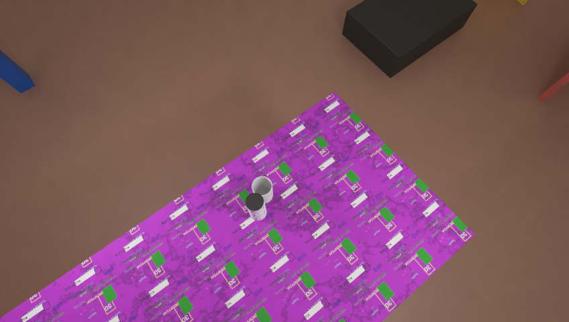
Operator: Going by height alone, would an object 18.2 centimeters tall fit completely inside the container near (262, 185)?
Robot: No.
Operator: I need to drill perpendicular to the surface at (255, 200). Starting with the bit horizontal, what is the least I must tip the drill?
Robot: 90 degrees.
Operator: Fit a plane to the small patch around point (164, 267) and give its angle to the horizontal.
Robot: 0 degrees.
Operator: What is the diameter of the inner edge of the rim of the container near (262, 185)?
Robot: 5.8 centimeters.
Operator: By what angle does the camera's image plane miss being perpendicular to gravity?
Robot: 23 degrees.
